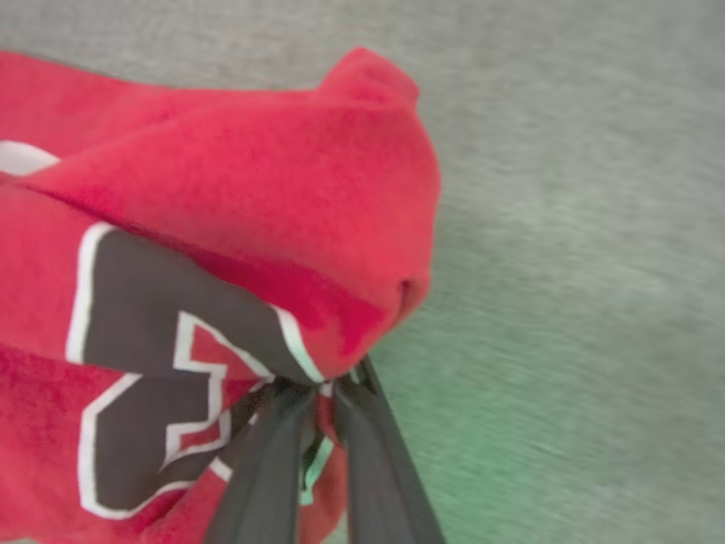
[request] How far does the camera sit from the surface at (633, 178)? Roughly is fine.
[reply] 5 inches
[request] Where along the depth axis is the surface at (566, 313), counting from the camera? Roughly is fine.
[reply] 4 inches
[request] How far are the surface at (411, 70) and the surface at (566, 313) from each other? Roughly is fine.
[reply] 3 inches
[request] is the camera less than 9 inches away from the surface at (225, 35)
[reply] yep
